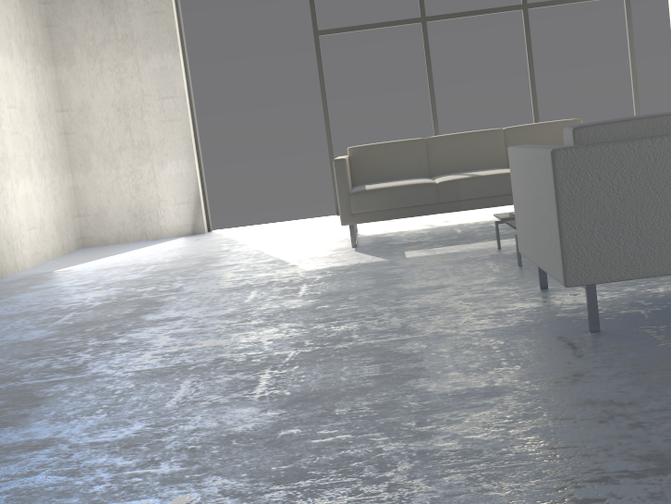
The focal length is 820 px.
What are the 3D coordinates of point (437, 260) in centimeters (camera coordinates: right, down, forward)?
(55, 4, 443)

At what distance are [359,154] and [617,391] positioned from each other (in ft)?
13.3

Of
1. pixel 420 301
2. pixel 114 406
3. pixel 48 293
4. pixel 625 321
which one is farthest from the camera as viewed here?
pixel 48 293

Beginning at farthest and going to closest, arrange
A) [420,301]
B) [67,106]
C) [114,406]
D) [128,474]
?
[67,106] → [420,301] → [114,406] → [128,474]

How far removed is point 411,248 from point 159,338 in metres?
2.06

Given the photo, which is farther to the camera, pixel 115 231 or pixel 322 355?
pixel 115 231

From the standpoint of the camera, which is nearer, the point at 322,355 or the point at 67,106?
the point at 322,355

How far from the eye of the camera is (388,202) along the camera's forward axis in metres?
5.33

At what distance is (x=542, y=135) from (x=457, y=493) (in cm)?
460

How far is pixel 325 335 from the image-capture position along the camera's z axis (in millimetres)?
3041

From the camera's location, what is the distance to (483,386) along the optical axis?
2.21m

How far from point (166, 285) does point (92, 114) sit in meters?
3.52

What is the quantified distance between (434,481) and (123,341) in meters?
2.04

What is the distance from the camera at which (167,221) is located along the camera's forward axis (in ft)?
25.7

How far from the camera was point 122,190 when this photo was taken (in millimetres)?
7809

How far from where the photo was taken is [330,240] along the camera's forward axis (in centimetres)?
594

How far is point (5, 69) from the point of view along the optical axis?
664 cm

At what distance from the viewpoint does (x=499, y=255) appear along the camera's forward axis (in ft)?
14.2

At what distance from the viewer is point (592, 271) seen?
2551 millimetres

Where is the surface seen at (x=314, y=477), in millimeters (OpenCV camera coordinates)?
(-44, 478, 1762)

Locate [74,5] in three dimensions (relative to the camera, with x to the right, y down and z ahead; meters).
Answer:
(-2.42, -2.29, 7.59)

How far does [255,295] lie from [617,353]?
6.94 feet

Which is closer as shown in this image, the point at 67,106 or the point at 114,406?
the point at 114,406
